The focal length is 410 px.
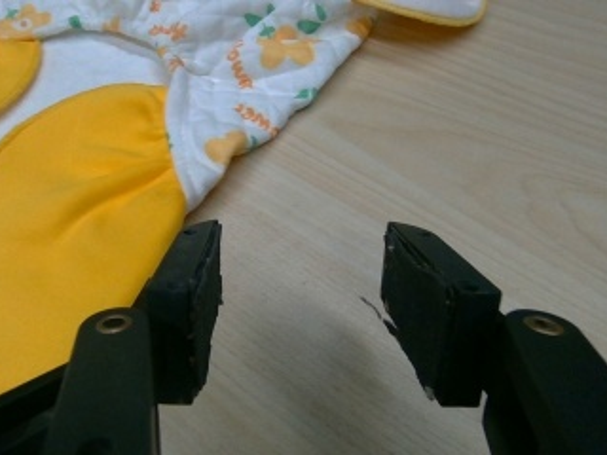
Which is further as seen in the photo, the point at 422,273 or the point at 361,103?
the point at 361,103

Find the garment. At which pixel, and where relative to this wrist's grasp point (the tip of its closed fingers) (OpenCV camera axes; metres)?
(65, 179), offset (-0.085, -0.024, 0.030)

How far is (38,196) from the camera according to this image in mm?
138

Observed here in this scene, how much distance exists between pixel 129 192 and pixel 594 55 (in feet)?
0.72

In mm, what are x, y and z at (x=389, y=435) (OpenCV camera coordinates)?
(22, 55, 111)

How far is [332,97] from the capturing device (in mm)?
183

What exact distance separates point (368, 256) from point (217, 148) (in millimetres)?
67

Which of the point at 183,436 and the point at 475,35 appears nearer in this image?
the point at 183,436

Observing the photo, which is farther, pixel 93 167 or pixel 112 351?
pixel 93 167

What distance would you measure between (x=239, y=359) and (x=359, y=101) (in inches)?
4.76

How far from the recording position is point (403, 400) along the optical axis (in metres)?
0.12

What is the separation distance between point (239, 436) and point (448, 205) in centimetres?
10.4

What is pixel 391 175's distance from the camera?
16.0cm

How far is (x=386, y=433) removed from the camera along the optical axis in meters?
0.11

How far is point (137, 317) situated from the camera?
0.217 feet

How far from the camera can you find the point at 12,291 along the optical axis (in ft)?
0.40

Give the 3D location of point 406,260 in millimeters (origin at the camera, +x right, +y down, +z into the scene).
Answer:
(20, 6, 83)

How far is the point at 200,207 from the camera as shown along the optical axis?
0.15m
